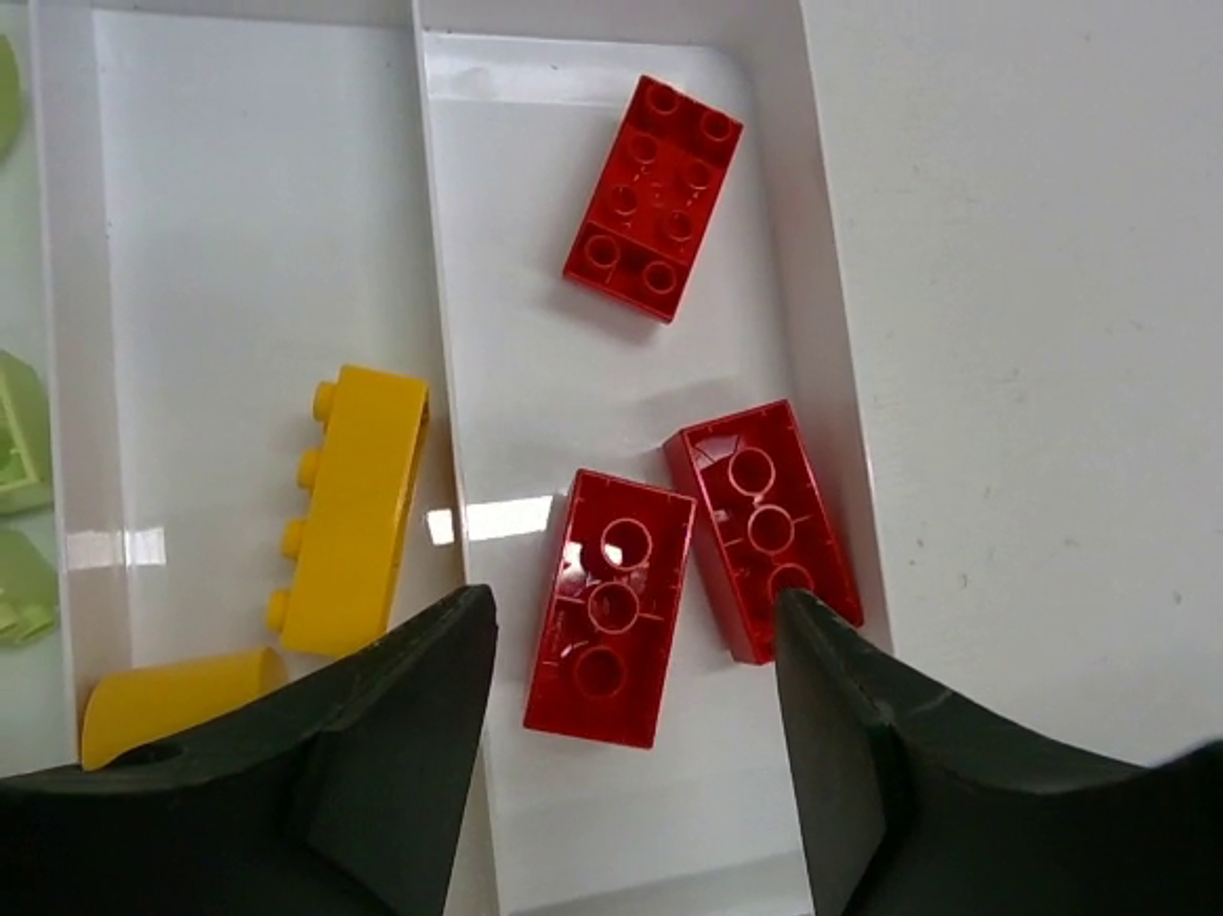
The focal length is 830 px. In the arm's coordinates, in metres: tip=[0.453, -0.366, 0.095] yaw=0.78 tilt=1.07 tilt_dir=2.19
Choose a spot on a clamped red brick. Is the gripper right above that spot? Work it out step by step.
Clamped red brick: pixel (768, 540)
Where the gripper would land: (595, 616)
Offset right in the picture ≈ 0.044 m
Offset up in the picture ≈ 0.019 m
Picture right, in the arm's axes = (cos(yaw), sin(yaw)) = (cos(0.78), sin(0.78)) = (0.711, 0.703)
Picture up, in the arm's axes = (-sin(yaw), cos(yaw)) = (-0.703, 0.711)
Move = offset right × picture right + offset up × picture up = 0.044 × (0.711, 0.703) + 0.019 × (-0.703, 0.711) = (0.018, 0.044) m
Target = tip + move = (0.453, -0.366) + (0.018, 0.044) = (0.471, -0.322) m
Distance to move = √(0.018² + 0.044²) = 0.048 m
Lined up (within 0.02 m)? 0.048 ≥ 0.02, so no
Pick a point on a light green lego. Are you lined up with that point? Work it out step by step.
Light green lego: pixel (34, 473)
Where the gripper would land: (595, 616)
Offset right in the picture ≈ -0.121 m
Offset up in the picture ≈ 0.030 m
Picture right, in the arm's axes = (cos(yaw), sin(yaw)) = (cos(0.78), sin(0.78)) = (0.711, 0.703)
Picture up, in the arm's axes = (-sin(yaw), cos(yaw)) = (-0.703, 0.711)
Move = offset right × picture right + offset up × picture up = -0.121 × (0.711, 0.703) + 0.030 × (-0.703, 0.711) = (-0.107, -0.064) m
Target = tip + move = (0.453, -0.366) + (-0.107, -0.064) = (0.346, -0.430) m
Distance to move = √((-0.107)² + (-0.064)²) = 0.125 m
Lined up (within 0.02 m)? 0.125 ≥ 0.02, so no
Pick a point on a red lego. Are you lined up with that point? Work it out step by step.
Red lego: pixel (665, 169)
Where the gripper would land: (595, 616)
Offset right in the picture ≈ 0.017 m
Offset up in the picture ≈ 0.118 m
Picture right, in the arm's axes = (cos(yaw), sin(yaw)) = (cos(0.78), sin(0.78)) = (0.711, 0.703)
Picture up, in the arm's axes = (-sin(yaw), cos(yaw)) = (-0.703, 0.711)
Move = offset right × picture right + offset up × picture up = 0.017 × (0.711, 0.703) + 0.118 × (-0.703, 0.711) = (-0.071, 0.096) m
Target = tip + move = (0.453, -0.366) + (-0.071, 0.096) = (0.382, -0.270) m
Distance to move = √((-0.071)² + 0.096²) = 0.119 m
Lined up (within 0.02 m)? 0.119 ≥ 0.02, so no
